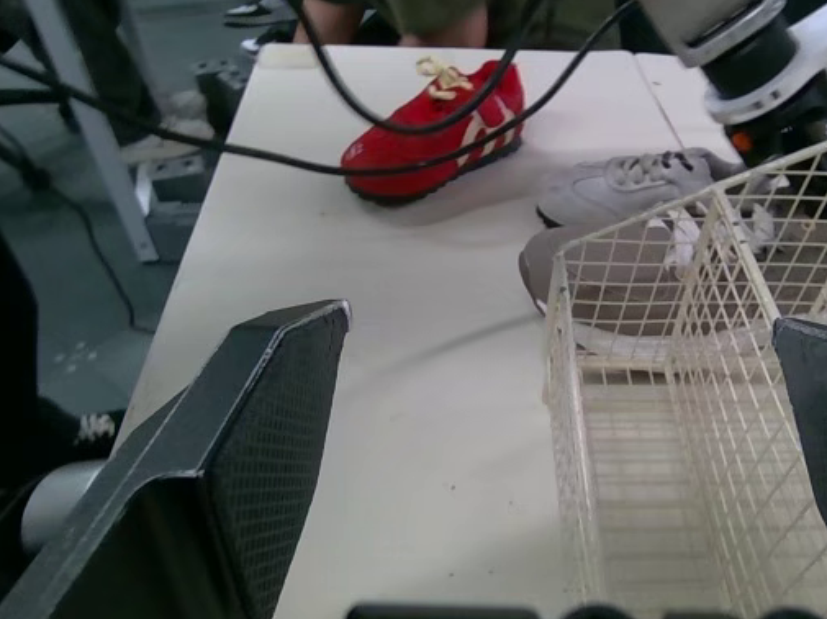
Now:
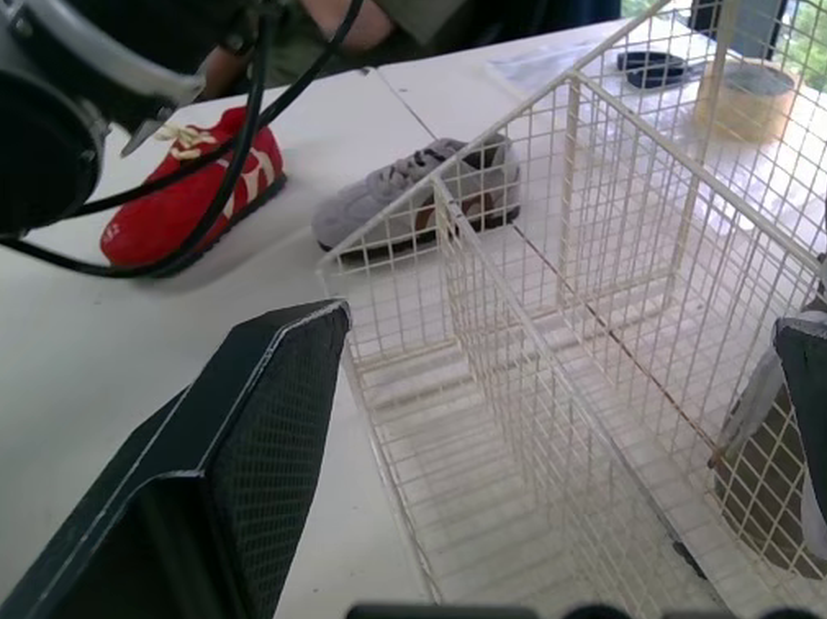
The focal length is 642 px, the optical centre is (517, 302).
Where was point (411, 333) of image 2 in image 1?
[612, 338]
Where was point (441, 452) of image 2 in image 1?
[613, 478]
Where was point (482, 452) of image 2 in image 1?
[657, 494]
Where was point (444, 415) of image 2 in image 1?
[626, 438]
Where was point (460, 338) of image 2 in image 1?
[663, 361]
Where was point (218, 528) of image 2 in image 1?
on the gripper
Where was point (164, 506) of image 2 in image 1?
on the gripper
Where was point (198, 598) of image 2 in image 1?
on the gripper
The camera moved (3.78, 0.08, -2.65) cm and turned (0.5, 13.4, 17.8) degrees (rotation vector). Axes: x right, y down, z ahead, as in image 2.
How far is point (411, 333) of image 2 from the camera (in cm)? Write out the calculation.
Match in image 1: (612, 338)
Lens distortion: small
Corrected for the turn = (612, 338) rotated by (-0.5, -13.4, -17.8) degrees = (471, 336)
Parallax in x = 471 − 411 = 60 px
Pixels from centre = 471 − 517 = -46 px
Depth = (focal length × move right − pixels from centre × move ahead) ÷ parallax = (642 × 3.78 − (-46) × (-2.65)) ÷ 60 = (2426.76 − 121.9) ÷ 60 = 2304.86 ÷ 60 = 38.4 cm
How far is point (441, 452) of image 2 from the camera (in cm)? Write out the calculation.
Match in image 1: (613, 478)
Lens distortion: small
Corrected for the turn = (613, 478) rotated by (-0.5, -13.4, -17.8) degrees = (514, 467)
Parallax in x = 514 − 441 = 73 px
Pixels from centre = 514 − 517 = -3 px
Depth = (focal length × move right − pixels from centre × move ahead) ÷ parallax = (642 × 3.78 − (-3) × (-2.65)) ÷ 73 = (2426.76 − 7.95) ÷ 73 = 2418.81 ÷ 73 = 33.1 cm
